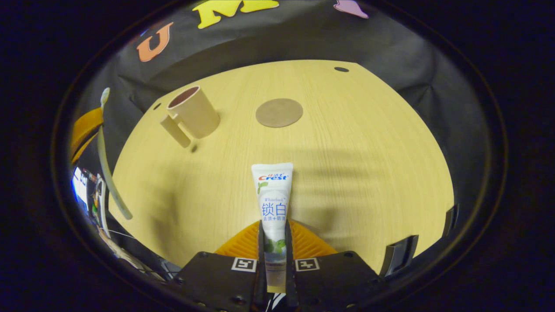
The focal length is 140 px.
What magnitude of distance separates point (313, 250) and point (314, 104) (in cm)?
27.1

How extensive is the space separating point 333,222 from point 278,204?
0.08 metres

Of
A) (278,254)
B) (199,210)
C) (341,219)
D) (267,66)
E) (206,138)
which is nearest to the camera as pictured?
(278,254)

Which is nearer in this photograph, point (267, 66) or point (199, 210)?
point (199, 210)

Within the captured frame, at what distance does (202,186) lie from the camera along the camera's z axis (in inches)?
7.65

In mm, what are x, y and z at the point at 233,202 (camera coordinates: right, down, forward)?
(-60, 72, 175)

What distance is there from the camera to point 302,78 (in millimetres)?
332

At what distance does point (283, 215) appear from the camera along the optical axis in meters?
0.13

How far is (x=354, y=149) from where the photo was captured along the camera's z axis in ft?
0.63

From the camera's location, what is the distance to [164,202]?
0.606 ft

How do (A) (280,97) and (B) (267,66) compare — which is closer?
(A) (280,97)

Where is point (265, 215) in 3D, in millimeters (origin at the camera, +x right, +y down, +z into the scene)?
(-11, 66, 126)

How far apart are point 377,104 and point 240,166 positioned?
0.33m

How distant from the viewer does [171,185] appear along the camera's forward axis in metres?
0.20

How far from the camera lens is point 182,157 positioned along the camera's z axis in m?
0.23

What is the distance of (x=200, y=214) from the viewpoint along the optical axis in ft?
0.55

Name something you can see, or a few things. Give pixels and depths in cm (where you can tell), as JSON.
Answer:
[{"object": "toothbrush", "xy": [105, 165]}, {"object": "white toothpaste tube", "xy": [273, 191], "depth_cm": 14.1}, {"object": "cup", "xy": [193, 112], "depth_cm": 20.0}, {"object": "coaster", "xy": [279, 112], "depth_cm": 25.7}]

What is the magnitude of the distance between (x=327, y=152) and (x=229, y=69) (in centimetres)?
61.7
